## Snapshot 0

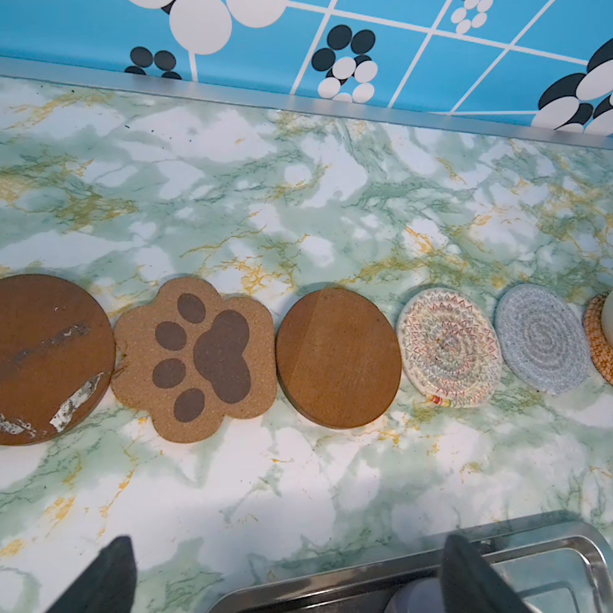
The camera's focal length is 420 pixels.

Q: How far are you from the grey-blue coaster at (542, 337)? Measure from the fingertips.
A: 16.2 inches
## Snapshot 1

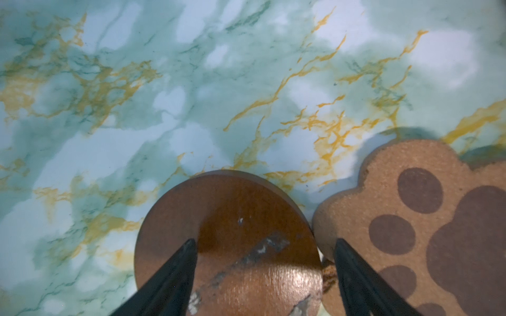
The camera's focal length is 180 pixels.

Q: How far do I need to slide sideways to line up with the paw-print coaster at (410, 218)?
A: 3.1 inches right
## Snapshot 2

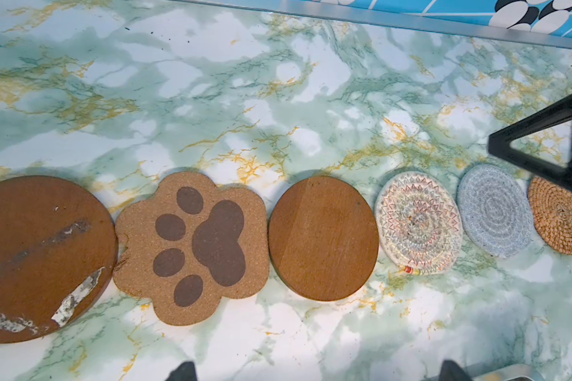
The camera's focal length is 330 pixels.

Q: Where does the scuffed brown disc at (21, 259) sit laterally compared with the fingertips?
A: 8.2 inches left
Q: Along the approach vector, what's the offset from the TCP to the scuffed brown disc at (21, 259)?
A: 5.1 inches
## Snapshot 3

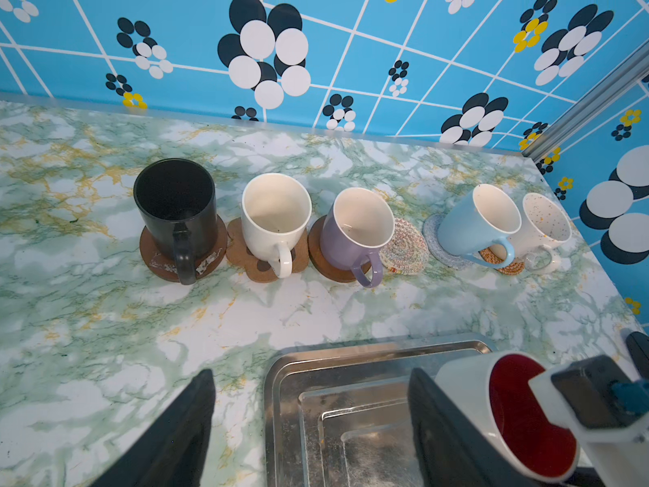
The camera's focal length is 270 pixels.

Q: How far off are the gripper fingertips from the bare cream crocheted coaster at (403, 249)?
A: 15.9 inches
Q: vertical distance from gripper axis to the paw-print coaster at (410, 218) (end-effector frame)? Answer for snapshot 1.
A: 0.6 inches up
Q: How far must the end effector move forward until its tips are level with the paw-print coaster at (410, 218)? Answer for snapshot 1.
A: 0.2 inches
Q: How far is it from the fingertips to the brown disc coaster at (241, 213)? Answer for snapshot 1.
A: 0.8 inches
